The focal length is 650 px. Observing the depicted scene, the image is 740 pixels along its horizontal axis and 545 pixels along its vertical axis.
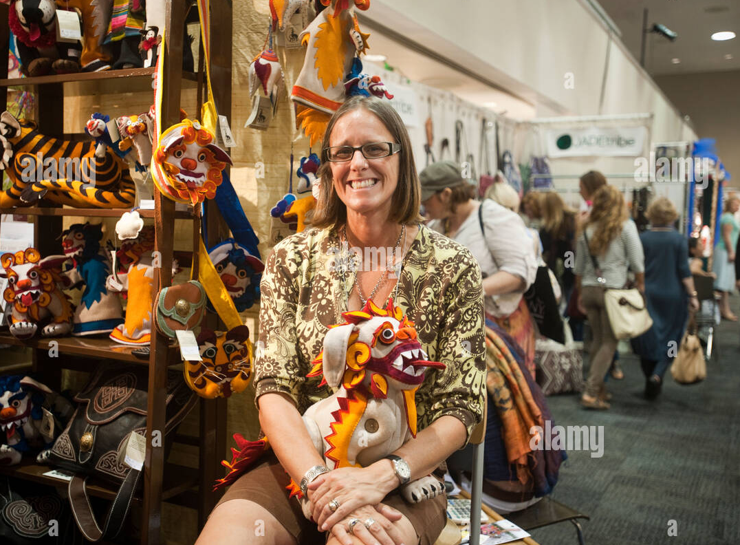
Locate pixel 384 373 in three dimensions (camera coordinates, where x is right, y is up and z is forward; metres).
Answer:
(0.03, -0.20, 1.25)

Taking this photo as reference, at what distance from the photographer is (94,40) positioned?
199 centimetres

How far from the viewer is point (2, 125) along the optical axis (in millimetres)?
2012

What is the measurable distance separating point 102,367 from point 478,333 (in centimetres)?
129

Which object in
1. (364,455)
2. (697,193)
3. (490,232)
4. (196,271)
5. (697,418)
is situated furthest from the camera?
(697,193)

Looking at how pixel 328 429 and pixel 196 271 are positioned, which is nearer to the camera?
pixel 328 429

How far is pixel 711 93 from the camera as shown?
856 cm

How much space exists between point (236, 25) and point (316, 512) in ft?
5.12

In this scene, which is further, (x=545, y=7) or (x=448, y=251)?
(x=545, y=7)

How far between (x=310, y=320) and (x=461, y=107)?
358 cm

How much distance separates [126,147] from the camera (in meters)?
1.85

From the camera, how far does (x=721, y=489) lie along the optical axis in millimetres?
3295

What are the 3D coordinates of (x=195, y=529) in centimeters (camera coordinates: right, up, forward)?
(-62, -92, 228)

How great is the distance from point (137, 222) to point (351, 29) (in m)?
0.81

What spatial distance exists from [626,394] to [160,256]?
14.6 feet

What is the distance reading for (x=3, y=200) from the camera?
2.02m

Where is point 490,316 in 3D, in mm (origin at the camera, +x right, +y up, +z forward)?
(550, -203, 2956)

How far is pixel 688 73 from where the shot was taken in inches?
349

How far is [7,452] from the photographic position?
1990 mm

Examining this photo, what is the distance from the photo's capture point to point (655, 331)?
4.88m

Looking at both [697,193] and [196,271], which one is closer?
[196,271]

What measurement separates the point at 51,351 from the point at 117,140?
2.46 feet

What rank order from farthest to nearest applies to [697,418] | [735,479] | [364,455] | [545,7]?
[545,7], [697,418], [735,479], [364,455]
